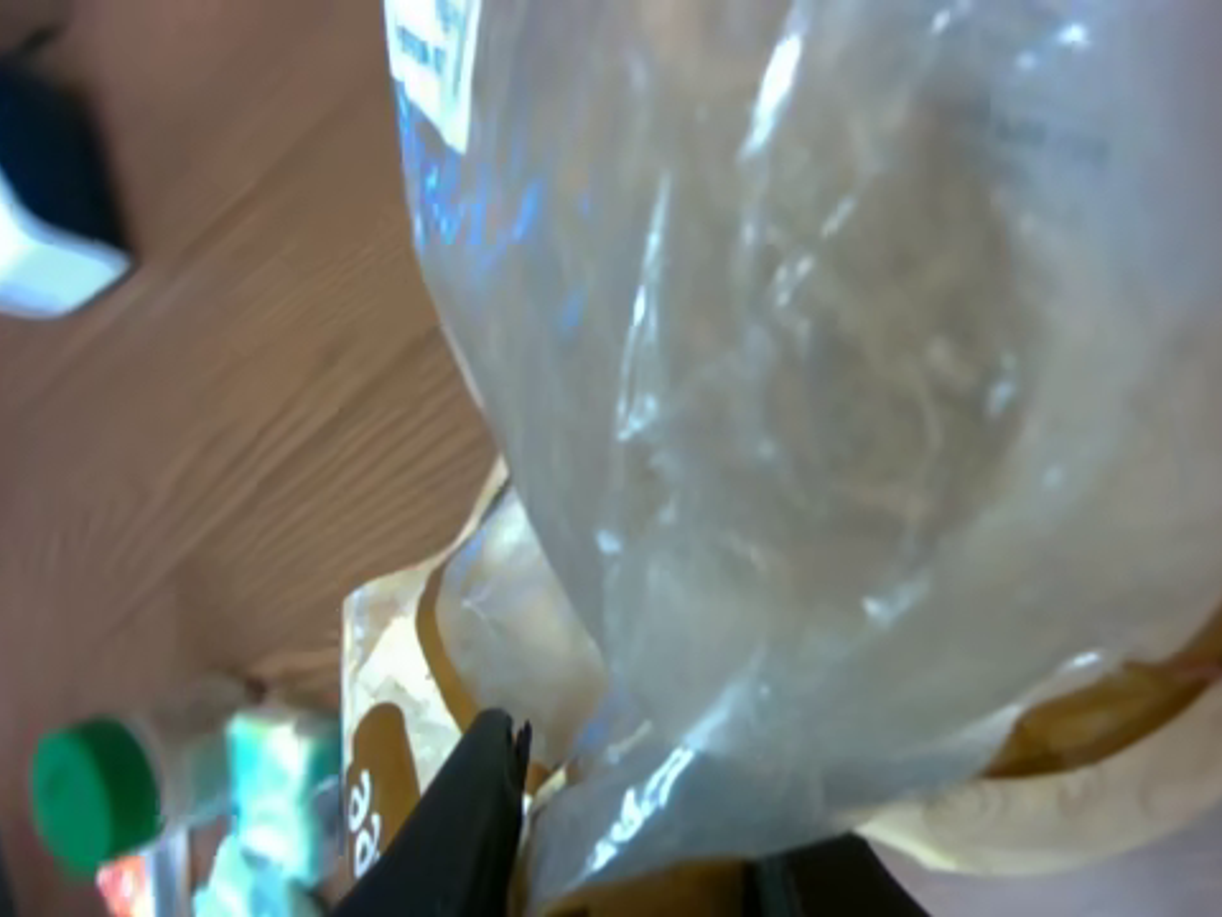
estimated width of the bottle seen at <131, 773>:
2.3 inches
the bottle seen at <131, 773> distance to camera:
14.1 inches
